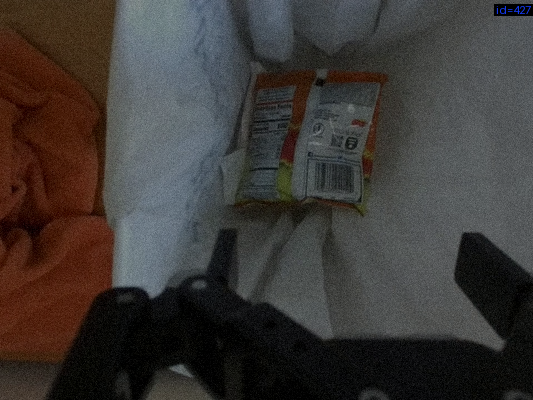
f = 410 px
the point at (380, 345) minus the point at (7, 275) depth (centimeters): -30.2
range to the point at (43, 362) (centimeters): 55.4
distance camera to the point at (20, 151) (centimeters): 46.0
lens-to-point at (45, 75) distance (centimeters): 48.0
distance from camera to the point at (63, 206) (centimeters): 48.9
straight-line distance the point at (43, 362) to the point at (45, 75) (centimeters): 37.5
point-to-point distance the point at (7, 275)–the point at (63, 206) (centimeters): 11.4
